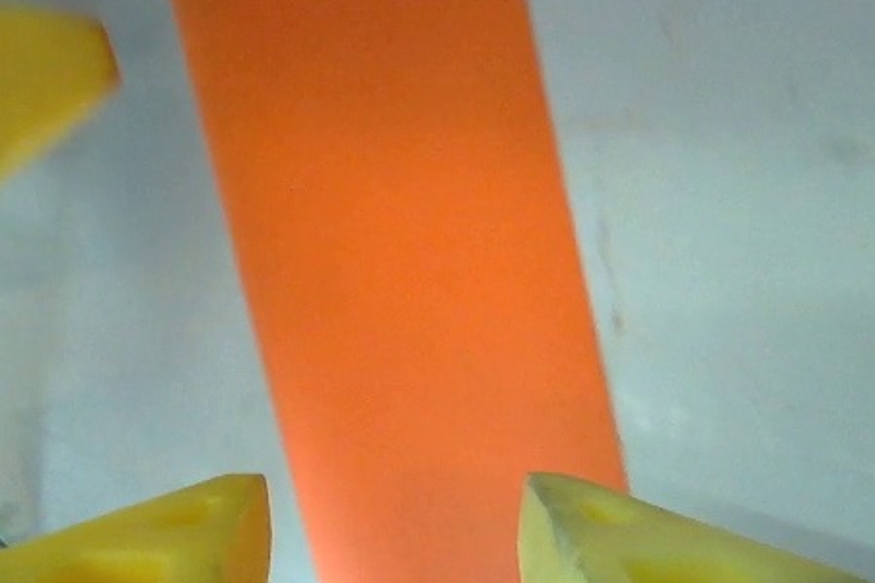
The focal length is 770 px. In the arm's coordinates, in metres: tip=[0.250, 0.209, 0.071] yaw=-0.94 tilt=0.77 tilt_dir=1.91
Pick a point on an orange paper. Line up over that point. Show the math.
Orange paper: pixel (389, 259)
Going straight down, the gripper lands at: (620, 365)
Error right in the picture ≈ -0.054 m
Error up in the picture ≈ 0.009 m
Picture right, in the arm's axes = (cos(yaw), sin(yaw)) = (cos(-0.94), sin(-0.94)) = (0.590, -0.808)
Picture up, in the arm's axes = (-sin(yaw), cos(yaw)) = (0.808, 0.590)
Move = error right * picture right + error up * picture up = -0.054 * (0.590, -0.808) + 0.009 * (0.808, 0.590) = (-0.025, 0.049) m
New position = tip + move = (0.250, 0.209) + (-0.025, 0.049) = (0.225, 0.258) m
Length of the move = sqrt((-0.025)^2 + 0.049^2) = 0.055 m
Lined up to begin with (within 0.02 m)? 0.055 >= 0.02, so no
